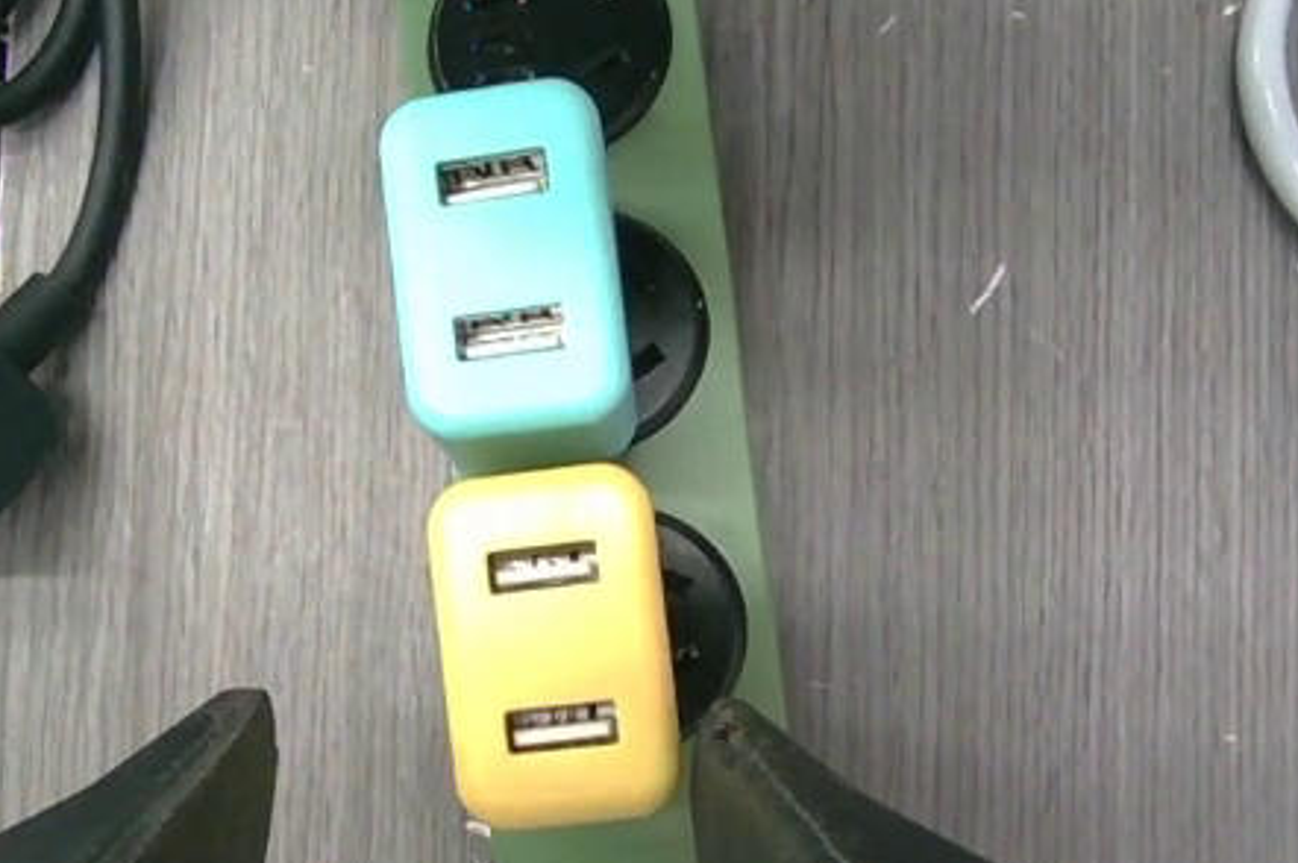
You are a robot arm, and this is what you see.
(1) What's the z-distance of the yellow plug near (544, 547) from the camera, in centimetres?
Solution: 14.0 centimetres.
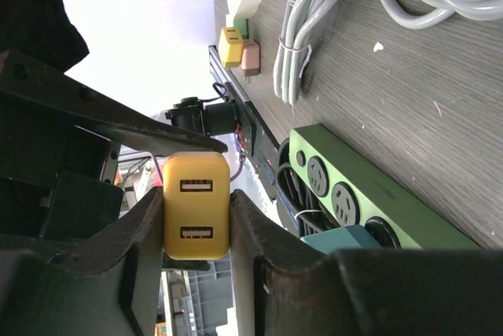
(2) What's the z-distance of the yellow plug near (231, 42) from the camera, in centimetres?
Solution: 47.9 centimetres.
